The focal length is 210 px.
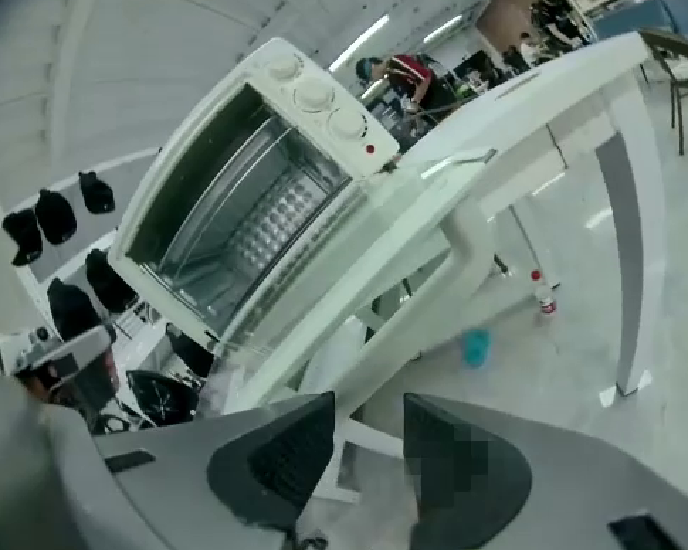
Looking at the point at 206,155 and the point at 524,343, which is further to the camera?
the point at 524,343

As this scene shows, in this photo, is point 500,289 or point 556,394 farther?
point 500,289

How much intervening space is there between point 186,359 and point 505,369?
3.718 feet

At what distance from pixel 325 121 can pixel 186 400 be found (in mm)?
809

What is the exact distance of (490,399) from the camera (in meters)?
0.581

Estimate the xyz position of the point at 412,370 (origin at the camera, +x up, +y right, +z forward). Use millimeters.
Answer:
(-476, 332, 965)

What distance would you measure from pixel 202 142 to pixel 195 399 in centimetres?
70.8

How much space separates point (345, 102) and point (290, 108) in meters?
0.074

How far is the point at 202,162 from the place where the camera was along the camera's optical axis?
0.949ft

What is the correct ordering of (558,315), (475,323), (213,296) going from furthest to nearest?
(475,323), (558,315), (213,296)

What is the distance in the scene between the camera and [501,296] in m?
0.843

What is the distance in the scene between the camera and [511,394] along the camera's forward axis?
0.531 meters

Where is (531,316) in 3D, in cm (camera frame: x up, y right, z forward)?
(-15.9, 74.3, 65.8)

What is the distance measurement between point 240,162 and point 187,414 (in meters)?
0.717

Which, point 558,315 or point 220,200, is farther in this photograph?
point 558,315

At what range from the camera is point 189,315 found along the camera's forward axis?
0.306 metres

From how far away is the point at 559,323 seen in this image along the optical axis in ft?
1.770

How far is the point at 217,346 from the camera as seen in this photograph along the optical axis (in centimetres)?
31.2

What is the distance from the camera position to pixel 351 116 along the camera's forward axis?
254 millimetres

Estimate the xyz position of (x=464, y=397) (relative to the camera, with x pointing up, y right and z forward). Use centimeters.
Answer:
(-46.9, 45.2, 66.3)

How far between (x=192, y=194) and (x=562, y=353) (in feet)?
3.478

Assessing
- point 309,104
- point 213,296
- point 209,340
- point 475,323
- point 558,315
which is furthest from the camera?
point 475,323

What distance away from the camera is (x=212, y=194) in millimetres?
312
